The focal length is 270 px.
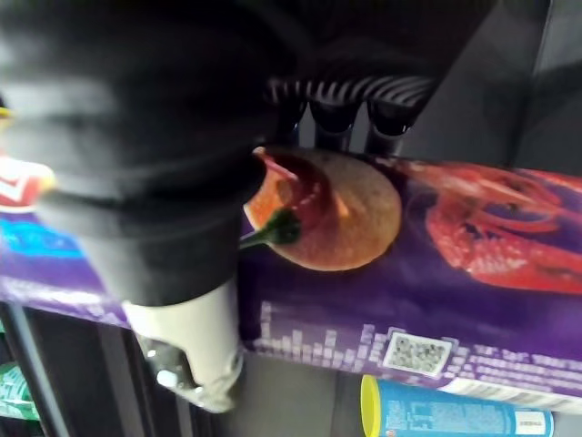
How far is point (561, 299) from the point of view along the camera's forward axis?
0.07 meters

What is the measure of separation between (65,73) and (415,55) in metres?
0.07

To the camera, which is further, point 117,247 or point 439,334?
point 439,334

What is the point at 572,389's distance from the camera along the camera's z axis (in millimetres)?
75

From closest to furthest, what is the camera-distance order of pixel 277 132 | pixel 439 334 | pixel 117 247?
pixel 117 247 → pixel 439 334 → pixel 277 132

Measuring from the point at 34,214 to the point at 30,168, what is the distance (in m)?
0.01

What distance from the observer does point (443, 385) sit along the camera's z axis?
0.08 metres

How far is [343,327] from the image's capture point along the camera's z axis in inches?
3.09

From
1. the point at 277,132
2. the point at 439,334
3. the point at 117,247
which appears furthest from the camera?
the point at 277,132

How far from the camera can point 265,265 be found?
0.08 m

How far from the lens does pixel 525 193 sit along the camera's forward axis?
0.08 meters

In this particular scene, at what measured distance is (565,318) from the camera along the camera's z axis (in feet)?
0.23

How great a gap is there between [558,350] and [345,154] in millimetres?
81

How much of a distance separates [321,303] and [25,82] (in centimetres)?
7.5

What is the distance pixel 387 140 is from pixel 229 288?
9.1 centimetres

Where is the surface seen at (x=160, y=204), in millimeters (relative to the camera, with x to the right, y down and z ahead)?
(-22, -4, 49)

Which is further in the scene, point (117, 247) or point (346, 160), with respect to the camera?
point (346, 160)

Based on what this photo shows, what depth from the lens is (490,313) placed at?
74mm

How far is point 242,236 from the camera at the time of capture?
81 mm

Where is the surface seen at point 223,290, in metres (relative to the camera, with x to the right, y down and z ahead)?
(-0.015, 0.015, 0.067)

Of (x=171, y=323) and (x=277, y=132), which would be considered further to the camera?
(x=277, y=132)

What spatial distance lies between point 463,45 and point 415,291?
6.1 centimetres

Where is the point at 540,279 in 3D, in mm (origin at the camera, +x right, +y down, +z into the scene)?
(69, 14, 73)
